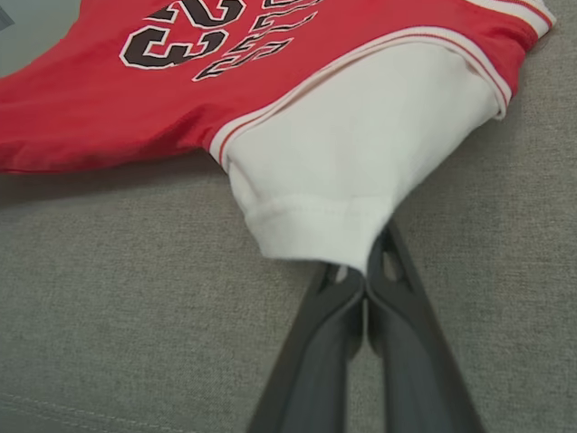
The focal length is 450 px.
Question: Can you tell if the surface at column 201, row 428 is closer to the camera than the garment at column 177, row 73? Return a boolean.
Answer: true

Question: Checking: how far is the surface at column 237, row 245 from my camera right now?
Answer: The camera is separated from the surface at column 237, row 245 by 21.7 cm.

Question: Could you work out the distance between the surface at column 201, row 428 and the garment at column 177, row 73?
Answer: The estimated distance from the garment at column 177, row 73 to the surface at column 201, row 428 is 21.1 cm.

Question: In terms of depth, which comes first from the camera: the surface at column 133, row 217 or the surface at column 459, row 197?
Answer: Of the surface at column 459, row 197 and the surface at column 133, row 217, the one nearer the lens is the surface at column 459, row 197.

Question: Could you work out the distance between the surface at column 20, row 431 and the surface at column 237, row 245?
Answer: The actual distance between the surface at column 20, row 431 and the surface at column 237, row 245 is close to 14.5 cm.

Question: Find out if the surface at column 179, row 169 is farther than 12 cm from the camera
Return a boolean.
Answer: true

